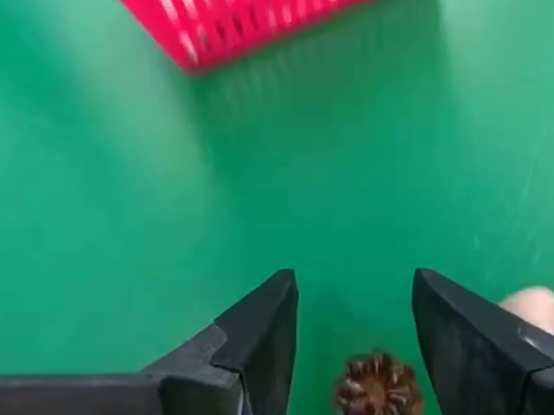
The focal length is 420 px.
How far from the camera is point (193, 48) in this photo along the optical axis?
17.1 centimetres

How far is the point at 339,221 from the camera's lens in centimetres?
13.5

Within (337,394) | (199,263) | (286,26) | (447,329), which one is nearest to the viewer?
(447,329)

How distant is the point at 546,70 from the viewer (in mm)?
147

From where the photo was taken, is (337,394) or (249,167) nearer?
(337,394)

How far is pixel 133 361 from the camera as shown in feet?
0.417

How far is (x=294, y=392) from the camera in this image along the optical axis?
4.41 inches

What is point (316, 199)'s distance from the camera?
141 millimetres

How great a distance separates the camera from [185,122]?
172mm

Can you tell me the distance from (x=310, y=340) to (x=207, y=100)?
106 mm

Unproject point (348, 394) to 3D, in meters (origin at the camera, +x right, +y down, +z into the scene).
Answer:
(0.019, 0.050, 0.108)

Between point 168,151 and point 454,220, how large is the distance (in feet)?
0.352

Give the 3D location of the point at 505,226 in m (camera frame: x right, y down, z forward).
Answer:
(0.070, 0.006, 0.123)

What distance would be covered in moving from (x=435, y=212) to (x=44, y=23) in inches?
8.36

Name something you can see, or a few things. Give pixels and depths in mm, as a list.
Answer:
- small orange-brown trinket [376,396]: 106 mm

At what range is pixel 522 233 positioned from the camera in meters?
0.121

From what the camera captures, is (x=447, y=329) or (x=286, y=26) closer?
(x=447, y=329)

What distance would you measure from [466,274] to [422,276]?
0.028 m
